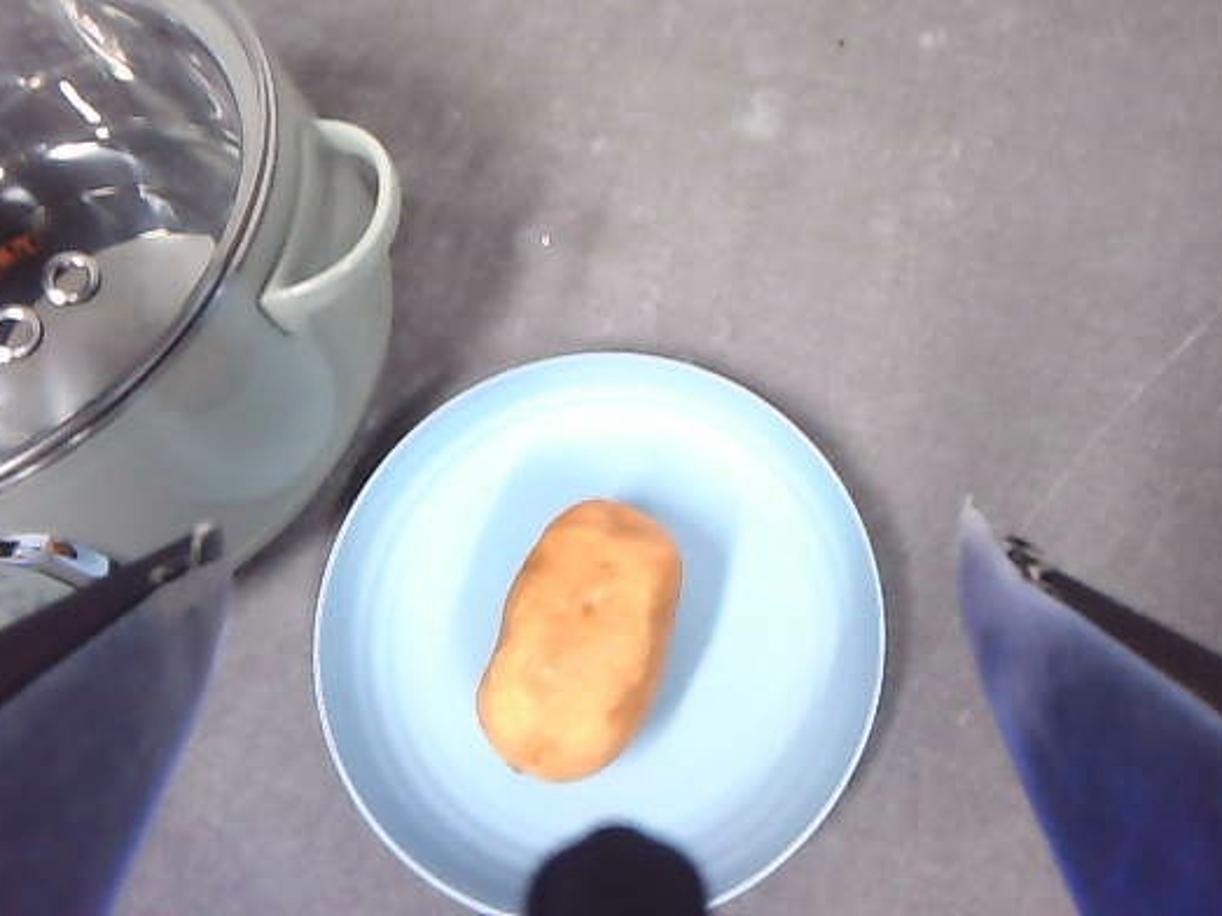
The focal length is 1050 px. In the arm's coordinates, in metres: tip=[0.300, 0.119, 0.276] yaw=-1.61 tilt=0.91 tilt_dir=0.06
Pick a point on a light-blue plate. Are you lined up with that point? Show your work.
Light-blue plate: at (739, 762)
Going straight down, the gripper lands at: (680, 815)
Gap right in the picture ≈ 0.020 m
Gap up in the picture ≈ 0.016 m
Picture right, in the arm's axes = (cos(yaw), sin(yaw)) = (cos(-1.61), sin(-1.61)) = (-0.039, -0.999)
Picture up, in the arm's axes = (-sin(yaw), cos(yaw)) = (0.999, -0.039)
Move = gap right × picture right + gap up × picture up = 0.020 × (-0.039, -0.999) + 0.016 × (0.999, -0.039) = (0.015, -0.021) m
New position = tip + move = (0.300, 0.119) + (0.015, -0.021) = (0.315, 0.098) m
Distance to move = √(0.015² + (-0.021)²) = 0.026 m
Lined up (within 0.02 m)? 0.026 ≥ 0.02, so no
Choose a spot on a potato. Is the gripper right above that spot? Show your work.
Potato: at (573, 671)
Going straight down, the gripper lands at: (680, 815)
Gap right in the picture ≈ -0.030 m
Gap up in the picture ≈ 0.035 m
Picture right, in the arm's axes = (cos(yaw), sin(yaw)) = (cos(-1.61), sin(-1.61)) = (-0.039, -0.999)
Picture up, in the arm's axes = (-sin(yaw), cos(yaw)) = (0.999, -0.039)
Move = gap right × picture right + gap up × picture up = -0.030 × (-0.039, -0.999) + 0.035 × (0.999, -0.039) = (0.036, 0.029) m
New position = tip + move = (0.300, 0.119) + (0.036, 0.029) = (0.336, 0.148) m
Distance to move = √(0.036² + 0.029²) = 0.046 m
Lined up (within 0.02 m)? 0.046 ≥ 0.02, so no
